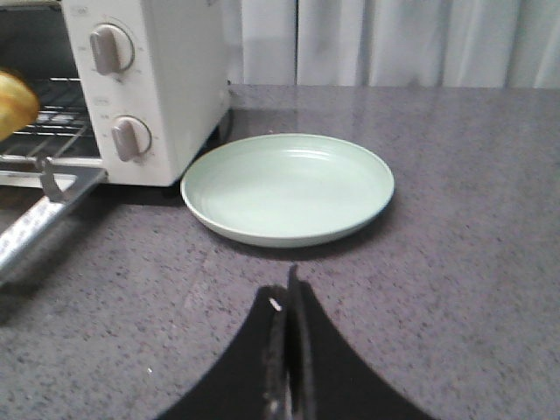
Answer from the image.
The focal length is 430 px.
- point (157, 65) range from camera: 34.2 centimetres
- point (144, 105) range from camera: 35.5 centimetres
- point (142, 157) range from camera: 38.4 centimetres
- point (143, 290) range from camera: 32.1 centimetres
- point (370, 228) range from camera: 37.7 centimetres
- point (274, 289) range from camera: 11.5 centimetres
